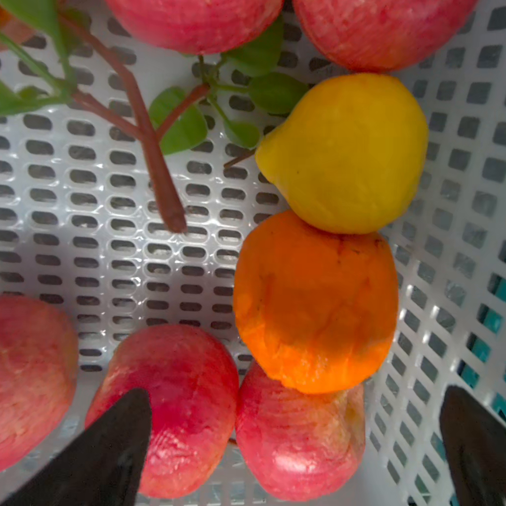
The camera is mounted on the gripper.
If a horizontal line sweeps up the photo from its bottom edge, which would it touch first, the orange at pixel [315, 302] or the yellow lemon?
the orange
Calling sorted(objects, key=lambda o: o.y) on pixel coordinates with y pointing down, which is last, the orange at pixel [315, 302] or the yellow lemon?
the orange
